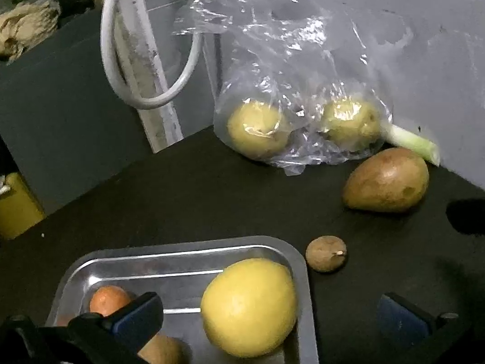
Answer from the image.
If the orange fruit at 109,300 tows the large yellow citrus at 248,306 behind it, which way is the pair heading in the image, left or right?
Left.
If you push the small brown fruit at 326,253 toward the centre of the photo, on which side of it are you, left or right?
Right.
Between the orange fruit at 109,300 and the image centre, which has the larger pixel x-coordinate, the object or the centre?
The centre.
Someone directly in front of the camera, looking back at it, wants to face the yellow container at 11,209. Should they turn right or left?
Right.
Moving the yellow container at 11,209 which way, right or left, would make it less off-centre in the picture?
Right.
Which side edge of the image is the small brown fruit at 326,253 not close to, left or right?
Left.
